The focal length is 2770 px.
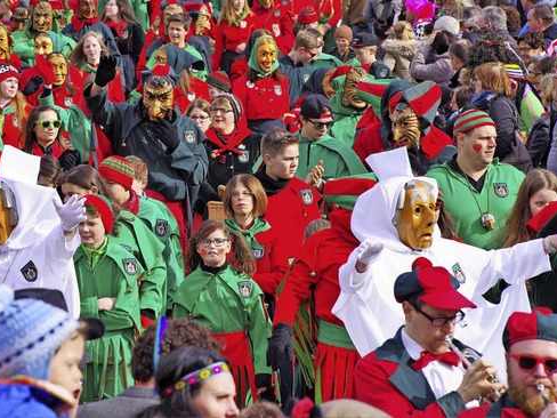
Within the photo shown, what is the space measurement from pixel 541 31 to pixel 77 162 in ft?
34.7

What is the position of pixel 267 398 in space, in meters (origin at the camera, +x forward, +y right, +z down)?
(17.26, -0.07, 1.18)

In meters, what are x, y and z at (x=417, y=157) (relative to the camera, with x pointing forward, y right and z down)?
(20.29, 1.02, -0.38)

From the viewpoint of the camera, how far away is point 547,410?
10.6 meters

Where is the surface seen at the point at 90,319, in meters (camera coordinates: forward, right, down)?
(9.54, -0.65, 0.38)

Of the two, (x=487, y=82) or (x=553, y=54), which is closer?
(x=487, y=82)

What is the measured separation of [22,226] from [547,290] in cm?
298

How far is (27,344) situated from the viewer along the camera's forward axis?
867 cm

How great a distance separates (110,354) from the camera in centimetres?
1626

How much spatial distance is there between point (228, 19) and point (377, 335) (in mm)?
18961

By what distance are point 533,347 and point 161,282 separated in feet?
21.4

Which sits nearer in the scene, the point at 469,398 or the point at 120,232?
the point at 469,398

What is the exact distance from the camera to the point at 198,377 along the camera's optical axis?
33.3 ft

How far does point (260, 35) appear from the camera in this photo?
27.4 meters

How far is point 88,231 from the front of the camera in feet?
53.7

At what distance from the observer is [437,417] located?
11.4 meters

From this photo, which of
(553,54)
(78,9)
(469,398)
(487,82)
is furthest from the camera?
(78,9)

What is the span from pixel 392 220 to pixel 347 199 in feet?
3.38

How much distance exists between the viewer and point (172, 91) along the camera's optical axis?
73.8 ft

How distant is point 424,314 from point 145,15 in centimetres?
2477

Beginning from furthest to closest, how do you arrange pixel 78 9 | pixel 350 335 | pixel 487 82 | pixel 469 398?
pixel 78 9, pixel 487 82, pixel 350 335, pixel 469 398

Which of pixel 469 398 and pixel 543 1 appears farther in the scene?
pixel 543 1

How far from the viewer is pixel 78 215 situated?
14.7 metres
